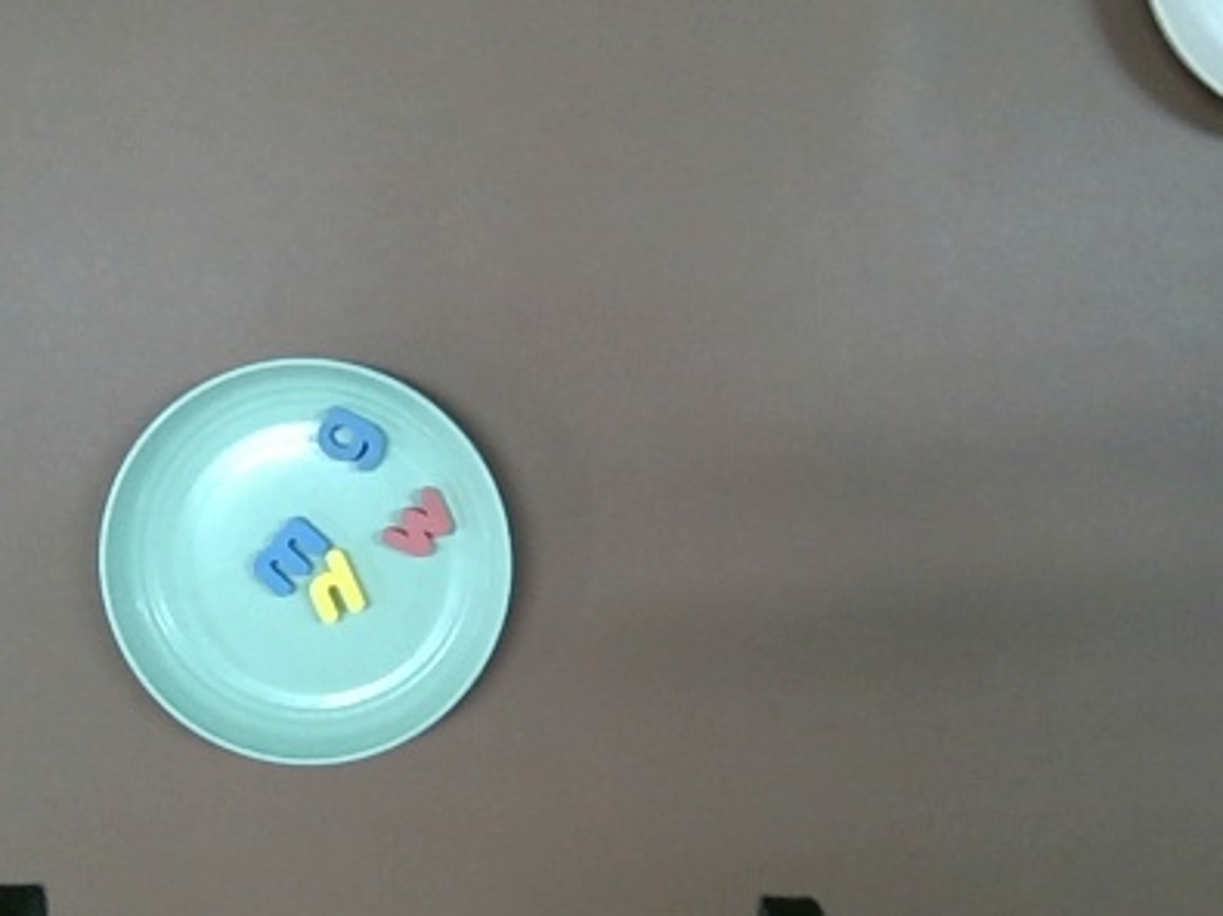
Looking at the picture, what's the actual width of the green plate seen at <178, 645>? No need to be exact. Reply in plain English.
0.20 metres
I'd like the distance from the camera to the green plate seen at <178, 645>. No need to be exact. Reply in plain English.
I'd estimate 0.60 metres.
